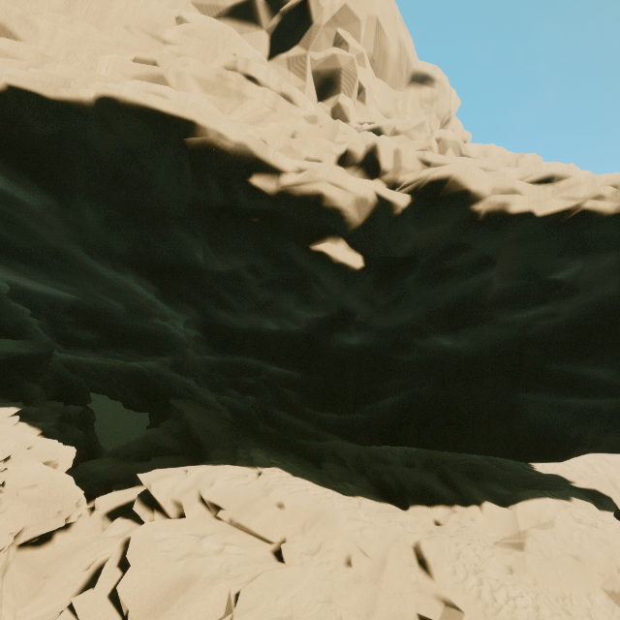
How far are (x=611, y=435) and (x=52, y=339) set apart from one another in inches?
836

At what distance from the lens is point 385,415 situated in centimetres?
1117

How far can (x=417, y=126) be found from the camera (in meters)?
11.5

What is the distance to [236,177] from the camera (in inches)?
251

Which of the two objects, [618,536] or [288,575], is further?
[618,536]

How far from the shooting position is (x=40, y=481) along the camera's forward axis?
245 inches

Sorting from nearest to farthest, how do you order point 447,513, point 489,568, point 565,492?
point 489,568 → point 447,513 → point 565,492

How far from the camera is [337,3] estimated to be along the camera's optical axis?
16.9 meters

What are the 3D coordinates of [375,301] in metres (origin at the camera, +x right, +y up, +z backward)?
(1.73, 0.22, -8.20)

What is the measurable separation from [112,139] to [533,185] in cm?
880

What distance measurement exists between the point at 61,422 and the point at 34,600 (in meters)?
6.81

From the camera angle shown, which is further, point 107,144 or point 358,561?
point 107,144

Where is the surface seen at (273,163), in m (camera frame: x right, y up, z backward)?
(-0.72, 2.92, -6.17)

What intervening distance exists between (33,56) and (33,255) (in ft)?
15.9

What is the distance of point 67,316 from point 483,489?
16.2m

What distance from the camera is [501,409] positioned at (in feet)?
35.6

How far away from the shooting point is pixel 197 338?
991 cm

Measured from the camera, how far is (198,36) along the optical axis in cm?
1047

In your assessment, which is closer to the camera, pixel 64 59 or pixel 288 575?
pixel 288 575

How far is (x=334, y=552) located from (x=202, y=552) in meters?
2.57

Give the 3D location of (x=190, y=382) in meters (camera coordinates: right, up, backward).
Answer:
(-5.78, -3.49, -14.98)

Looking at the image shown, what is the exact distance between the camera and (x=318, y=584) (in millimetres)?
5207

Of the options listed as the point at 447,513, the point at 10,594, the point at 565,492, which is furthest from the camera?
the point at 565,492
